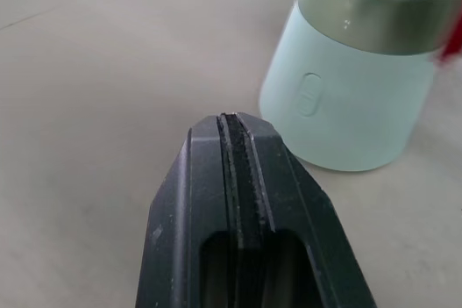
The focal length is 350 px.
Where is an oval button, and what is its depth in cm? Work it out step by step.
Pixel: (310, 87)
Edge pixels: (303, 116), (315, 73)
Apparent size = √((315 − 303)² + (116 − 73)²) = 45 px
Real size ≈ 2.1 cm
Depth = focal length × real size ÷ apparent size = 350 × 2.1 ÷ 45 = 16.3 cm
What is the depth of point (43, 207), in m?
0.142
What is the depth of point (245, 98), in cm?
19.6
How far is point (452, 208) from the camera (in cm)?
15.0
